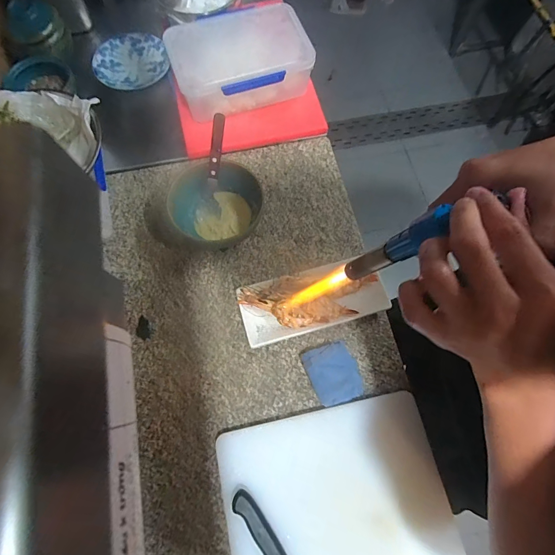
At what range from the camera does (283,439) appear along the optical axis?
0.513 m

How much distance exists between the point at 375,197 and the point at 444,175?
0.373m

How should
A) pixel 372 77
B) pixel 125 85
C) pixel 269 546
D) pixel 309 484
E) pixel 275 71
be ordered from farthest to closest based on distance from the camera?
1. pixel 372 77
2. pixel 125 85
3. pixel 275 71
4. pixel 309 484
5. pixel 269 546

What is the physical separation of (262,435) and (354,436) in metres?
0.149

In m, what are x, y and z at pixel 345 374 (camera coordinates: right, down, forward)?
(0.101, 0.145, 0.518)

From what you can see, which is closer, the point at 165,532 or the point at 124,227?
the point at 165,532

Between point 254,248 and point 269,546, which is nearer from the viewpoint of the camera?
point 269,546

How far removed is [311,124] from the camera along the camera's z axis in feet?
2.258

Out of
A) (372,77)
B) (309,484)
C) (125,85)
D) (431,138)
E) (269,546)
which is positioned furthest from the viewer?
(372,77)

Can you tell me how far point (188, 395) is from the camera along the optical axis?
54.0 centimetres

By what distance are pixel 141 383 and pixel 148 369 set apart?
2.3 centimetres

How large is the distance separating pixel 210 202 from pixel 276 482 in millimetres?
461

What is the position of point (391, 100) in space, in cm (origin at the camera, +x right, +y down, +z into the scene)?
(69.0, -106.6, 209.3)

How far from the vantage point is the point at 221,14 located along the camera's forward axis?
25.40 inches

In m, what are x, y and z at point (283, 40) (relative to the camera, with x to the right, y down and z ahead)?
(0.011, -0.437, 0.641)

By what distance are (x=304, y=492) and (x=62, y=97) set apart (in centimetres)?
72.5

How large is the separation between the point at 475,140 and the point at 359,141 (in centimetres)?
60.8

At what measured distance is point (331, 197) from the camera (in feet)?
2.160

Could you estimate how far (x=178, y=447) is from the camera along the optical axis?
1.684 ft

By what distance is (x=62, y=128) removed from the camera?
0.575 metres

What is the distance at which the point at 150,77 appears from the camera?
0.730 meters

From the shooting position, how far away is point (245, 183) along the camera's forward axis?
603 millimetres

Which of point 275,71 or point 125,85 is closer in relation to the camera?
point 275,71
